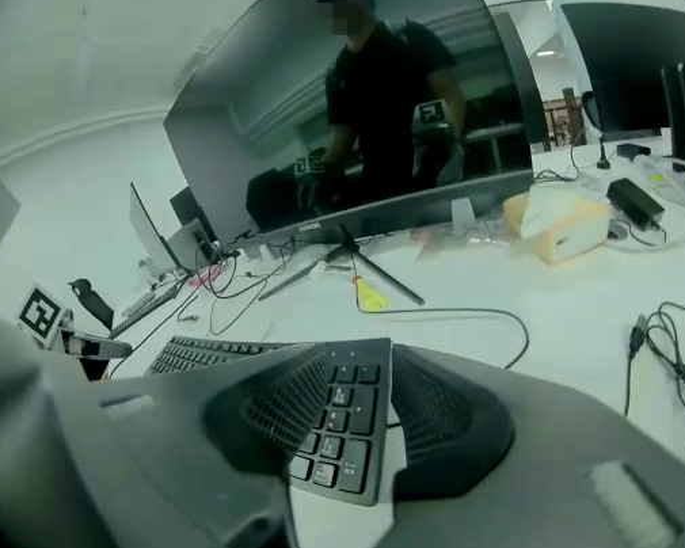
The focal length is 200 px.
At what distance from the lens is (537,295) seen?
169mm

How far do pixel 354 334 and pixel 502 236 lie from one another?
0.859 feet

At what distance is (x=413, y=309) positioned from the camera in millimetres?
237

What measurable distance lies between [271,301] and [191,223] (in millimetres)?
802

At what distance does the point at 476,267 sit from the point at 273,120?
368mm

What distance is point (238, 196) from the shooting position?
0.37 metres

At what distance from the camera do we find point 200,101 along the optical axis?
259 millimetres

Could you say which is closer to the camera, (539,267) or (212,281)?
(539,267)

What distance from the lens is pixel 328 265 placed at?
0.40 metres

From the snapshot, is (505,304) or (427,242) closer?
(505,304)

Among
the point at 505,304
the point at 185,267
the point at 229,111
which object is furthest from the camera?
the point at 185,267

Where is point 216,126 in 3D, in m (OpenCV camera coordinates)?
(-0.239, -0.261, 0.290)

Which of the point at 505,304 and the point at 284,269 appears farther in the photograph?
the point at 284,269

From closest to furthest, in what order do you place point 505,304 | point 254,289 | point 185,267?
point 505,304 < point 254,289 < point 185,267

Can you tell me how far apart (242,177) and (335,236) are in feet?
0.80

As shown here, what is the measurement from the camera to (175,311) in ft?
2.05

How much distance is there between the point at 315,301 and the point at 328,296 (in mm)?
25

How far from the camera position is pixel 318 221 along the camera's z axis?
319 mm

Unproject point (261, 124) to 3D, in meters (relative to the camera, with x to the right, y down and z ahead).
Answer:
(-0.135, -0.234, 0.266)

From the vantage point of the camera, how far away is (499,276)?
0.21 m

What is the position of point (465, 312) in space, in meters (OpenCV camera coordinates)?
(0.133, 0.045, 0.201)

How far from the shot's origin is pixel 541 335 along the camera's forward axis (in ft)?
0.46

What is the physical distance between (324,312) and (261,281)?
285 mm
